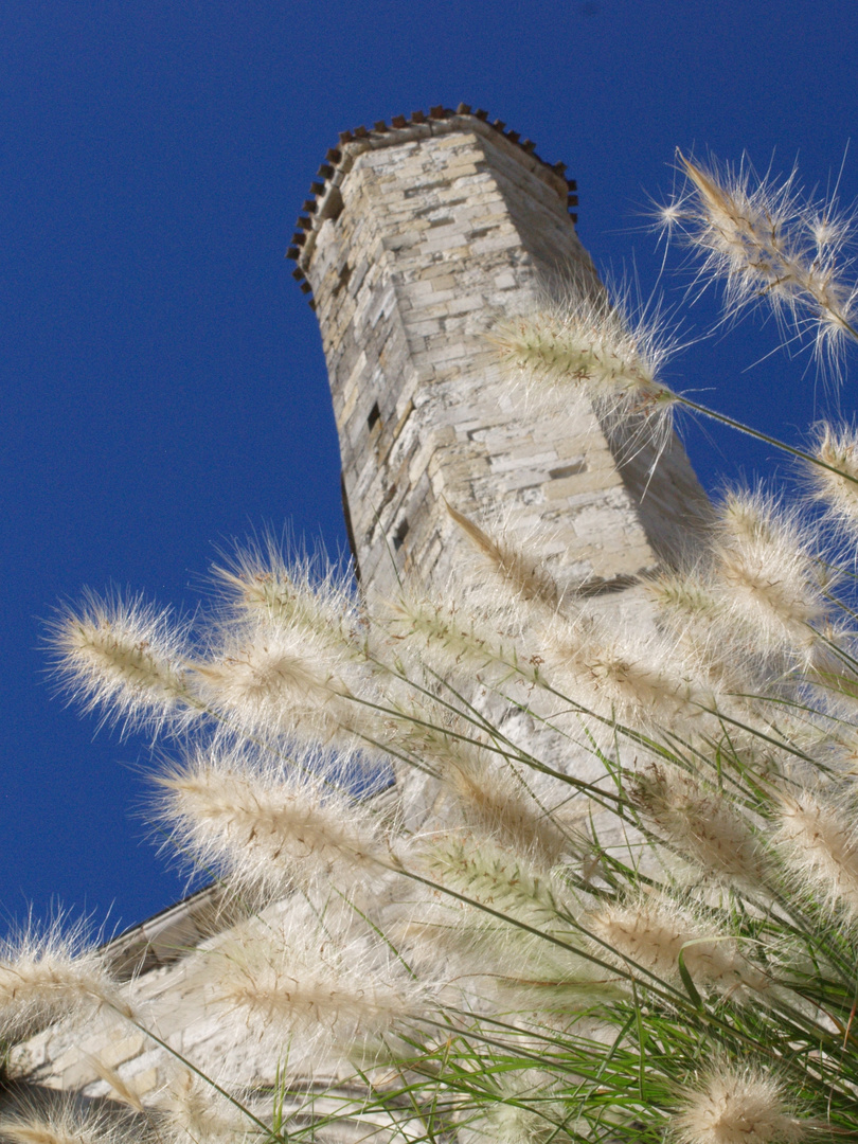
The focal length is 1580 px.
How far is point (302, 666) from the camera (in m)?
0.70
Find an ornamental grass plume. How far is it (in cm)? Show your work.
Location: (268, 823)
Edges: (160, 796), (385, 855)
Span in pixels = √((385 - 160)² + (855 - 796)²) = 233 px
Actual span ≈ 10.0 cm
Distance = focal length · actual span / span in pixels = 1580 · 10.0 / 233 = 67.8 cm
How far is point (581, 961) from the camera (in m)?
0.66
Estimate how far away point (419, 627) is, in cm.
72.4
